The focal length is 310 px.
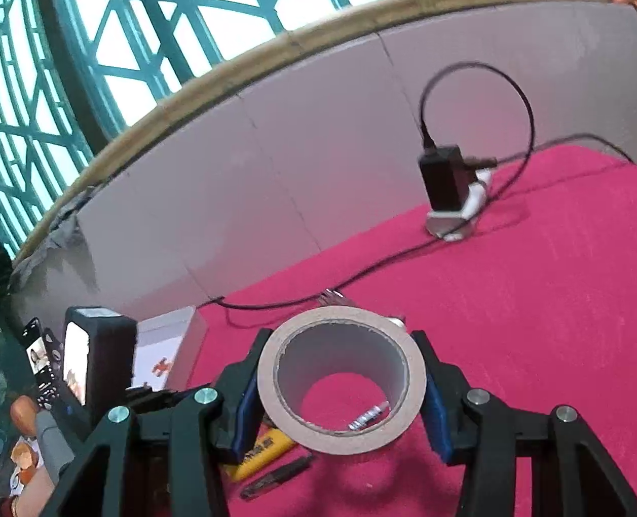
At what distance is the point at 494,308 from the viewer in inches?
9.00

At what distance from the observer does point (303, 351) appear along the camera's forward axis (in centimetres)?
10.9

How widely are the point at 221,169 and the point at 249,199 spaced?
0.181 ft

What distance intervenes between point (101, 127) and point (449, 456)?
645 mm

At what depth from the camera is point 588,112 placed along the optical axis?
0.351 m

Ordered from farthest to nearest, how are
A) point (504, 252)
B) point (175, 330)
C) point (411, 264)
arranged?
point (175, 330) > point (411, 264) > point (504, 252)

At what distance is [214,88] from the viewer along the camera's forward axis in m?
0.370

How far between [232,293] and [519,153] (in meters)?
0.498

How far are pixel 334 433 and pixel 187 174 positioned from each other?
0.396 meters

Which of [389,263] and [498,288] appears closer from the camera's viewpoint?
[498,288]

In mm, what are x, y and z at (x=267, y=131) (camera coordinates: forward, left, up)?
(372, 67, 160)

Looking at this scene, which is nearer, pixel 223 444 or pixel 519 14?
pixel 223 444

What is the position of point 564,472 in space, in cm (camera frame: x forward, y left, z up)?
(3.9, -5.2, -4.7)

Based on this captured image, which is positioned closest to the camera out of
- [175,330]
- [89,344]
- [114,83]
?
[89,344]

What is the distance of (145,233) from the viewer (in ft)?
1.388

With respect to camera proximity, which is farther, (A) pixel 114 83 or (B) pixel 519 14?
(A) pixel 114 83

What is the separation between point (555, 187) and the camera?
30.3 cm

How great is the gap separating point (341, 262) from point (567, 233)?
275mm

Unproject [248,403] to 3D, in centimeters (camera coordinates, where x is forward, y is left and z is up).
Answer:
(8.0, 2.0, -4.1)

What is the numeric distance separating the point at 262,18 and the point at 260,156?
0.369 meters

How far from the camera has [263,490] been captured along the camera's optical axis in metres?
0.184

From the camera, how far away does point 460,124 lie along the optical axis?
0.373m

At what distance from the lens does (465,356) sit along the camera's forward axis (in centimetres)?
20.9
